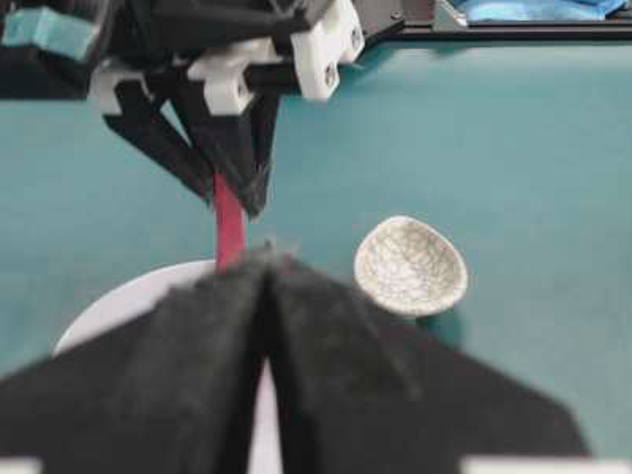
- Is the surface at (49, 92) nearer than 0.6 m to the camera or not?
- Yes.
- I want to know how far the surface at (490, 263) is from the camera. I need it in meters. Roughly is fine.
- 0.62 m.
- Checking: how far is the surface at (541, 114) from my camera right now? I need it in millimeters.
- 768 mm.
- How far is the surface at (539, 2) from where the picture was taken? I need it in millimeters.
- 889 mm.
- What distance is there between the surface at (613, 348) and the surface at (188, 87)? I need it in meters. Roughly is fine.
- 0.30 m.
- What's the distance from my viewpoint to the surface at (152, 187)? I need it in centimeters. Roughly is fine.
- 68 cm.
